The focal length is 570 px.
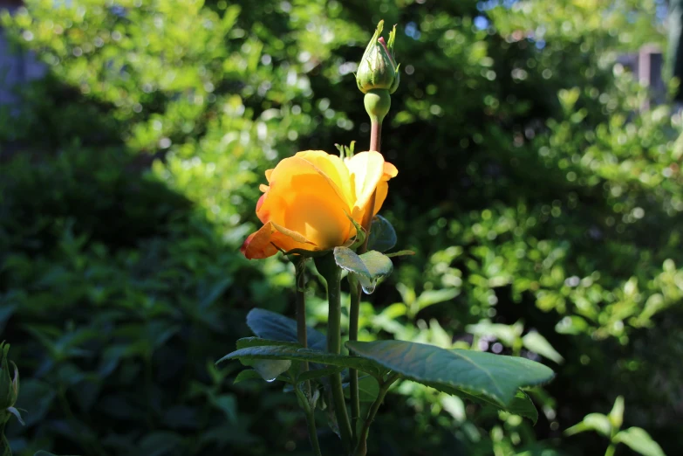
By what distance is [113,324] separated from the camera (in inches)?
56.4

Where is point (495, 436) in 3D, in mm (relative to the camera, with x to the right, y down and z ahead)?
(414, 561, 1545)

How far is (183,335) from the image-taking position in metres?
1.34

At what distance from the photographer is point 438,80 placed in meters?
2.10

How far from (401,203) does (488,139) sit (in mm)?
430

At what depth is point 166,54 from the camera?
7.38ft

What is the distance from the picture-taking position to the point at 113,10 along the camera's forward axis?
2.57 m

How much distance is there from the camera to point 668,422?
6.83ft

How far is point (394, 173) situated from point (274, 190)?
8 cm

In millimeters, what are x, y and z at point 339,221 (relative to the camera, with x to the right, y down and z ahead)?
(-1, -4, 365)

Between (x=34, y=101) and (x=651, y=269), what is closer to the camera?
(x=651, y=269)

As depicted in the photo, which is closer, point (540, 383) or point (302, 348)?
point (540, 383)

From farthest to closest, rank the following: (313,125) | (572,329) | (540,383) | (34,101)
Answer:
(34,101) > (313,125) > (572,329) > (540,383)

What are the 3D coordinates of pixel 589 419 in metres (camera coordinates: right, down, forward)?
(0.52, 0.40, 1.19)

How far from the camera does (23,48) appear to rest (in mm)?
2572

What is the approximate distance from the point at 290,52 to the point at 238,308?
102 centimetres

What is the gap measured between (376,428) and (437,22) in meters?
1.53

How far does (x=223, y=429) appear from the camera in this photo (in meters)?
1.14

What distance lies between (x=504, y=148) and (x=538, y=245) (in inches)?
16.4

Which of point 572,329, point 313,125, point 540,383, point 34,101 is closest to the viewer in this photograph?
point 540,383

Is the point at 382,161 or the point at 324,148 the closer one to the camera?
the point at 382,161

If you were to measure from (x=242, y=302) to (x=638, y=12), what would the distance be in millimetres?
15228

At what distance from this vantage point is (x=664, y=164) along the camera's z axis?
1.95 meters
